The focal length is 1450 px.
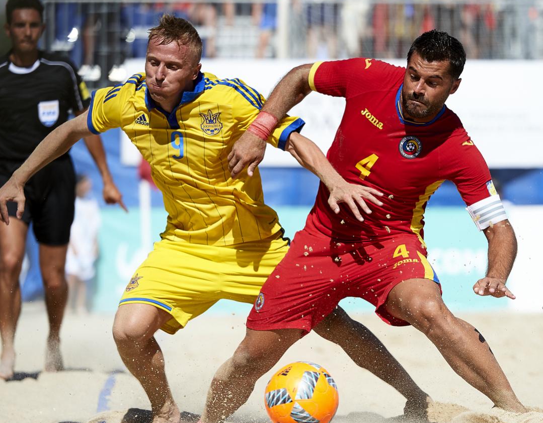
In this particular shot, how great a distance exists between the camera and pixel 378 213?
7.85 metres

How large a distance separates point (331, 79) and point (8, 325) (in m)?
4.33

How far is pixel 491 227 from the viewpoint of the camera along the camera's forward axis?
296 inches

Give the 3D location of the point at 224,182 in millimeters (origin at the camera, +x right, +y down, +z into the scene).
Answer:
(-263, -159, 8053)

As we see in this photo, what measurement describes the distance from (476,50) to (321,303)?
11.7 meters

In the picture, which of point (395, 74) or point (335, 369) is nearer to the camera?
point (395, 74)

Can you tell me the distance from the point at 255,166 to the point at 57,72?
14.9 feet

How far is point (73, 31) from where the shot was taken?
58.9ft

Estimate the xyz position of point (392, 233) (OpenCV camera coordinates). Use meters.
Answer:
(0.66, 0.12, 7.89)

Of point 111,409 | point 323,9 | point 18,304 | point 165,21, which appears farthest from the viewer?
point 323,9

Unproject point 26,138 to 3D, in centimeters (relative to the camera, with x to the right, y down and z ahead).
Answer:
(-194, -58, 1149)

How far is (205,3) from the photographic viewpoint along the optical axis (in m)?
18.9

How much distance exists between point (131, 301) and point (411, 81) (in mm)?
1916

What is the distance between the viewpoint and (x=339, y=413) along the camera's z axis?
9.27 meters

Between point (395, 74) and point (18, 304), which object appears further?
point (18, 304)

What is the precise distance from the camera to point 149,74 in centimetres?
752

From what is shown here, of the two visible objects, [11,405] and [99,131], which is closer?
[99,131]

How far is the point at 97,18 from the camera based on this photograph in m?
18.1

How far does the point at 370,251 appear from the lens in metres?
7.79

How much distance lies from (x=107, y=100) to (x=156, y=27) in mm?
562

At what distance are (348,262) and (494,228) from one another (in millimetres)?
814

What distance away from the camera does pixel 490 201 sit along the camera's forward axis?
7528mm

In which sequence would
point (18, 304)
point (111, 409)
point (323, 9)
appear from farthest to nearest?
point (323, 9)
point (18, 304)
point (111, 409)
